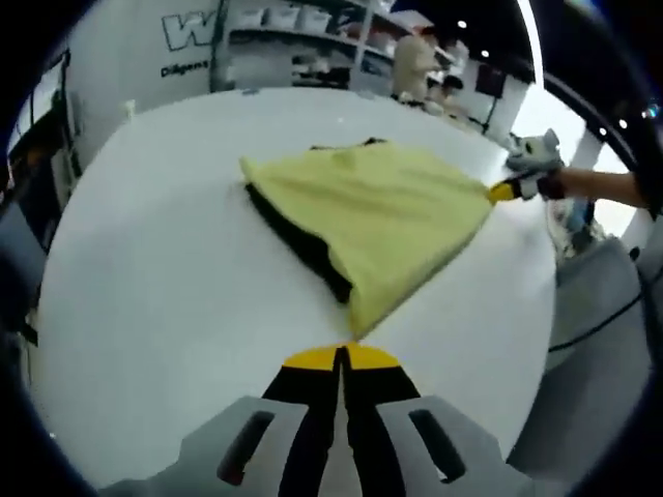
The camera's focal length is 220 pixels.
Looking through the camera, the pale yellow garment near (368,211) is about 22.4 cm away.
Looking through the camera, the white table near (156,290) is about 12.6 cm away.
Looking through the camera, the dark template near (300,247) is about 18.4 cm away.
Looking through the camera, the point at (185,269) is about 14.5 cm away.
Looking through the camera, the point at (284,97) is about 61.4 cm away.
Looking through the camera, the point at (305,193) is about 22.2 cm away.
